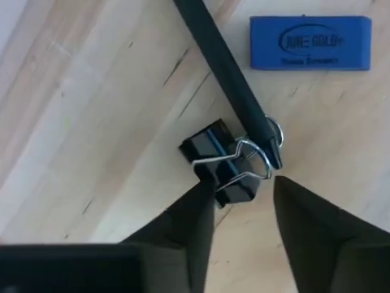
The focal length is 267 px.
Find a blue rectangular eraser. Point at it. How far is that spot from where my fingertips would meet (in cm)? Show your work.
Where the fingertips would meet: pixel (250, 192), depth: about 10.9 cm
Blue rectangular eraser: pixel (309, 42), depth: about 10.1 cm
Ahead = object depth - fingertip depth = 10.1 - 10.9 = -0.8 cm
Right of the fingertips: about 2.2 cm
Down from the fingertips: about -5.8 cm
Straight-line distance = sqrt(ahead^2 + right^2 + down^2) = sqrt((-0.8)^2 + 2.2^2 + (-5.8)^2) = 6.3 cm
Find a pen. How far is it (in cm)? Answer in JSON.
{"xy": [222, 56], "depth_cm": 10.2}
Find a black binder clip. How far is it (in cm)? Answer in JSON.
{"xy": [225, 163], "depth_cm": 10.2}
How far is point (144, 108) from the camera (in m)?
0.111
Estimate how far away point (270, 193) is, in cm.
11.8
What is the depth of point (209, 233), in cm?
8.6
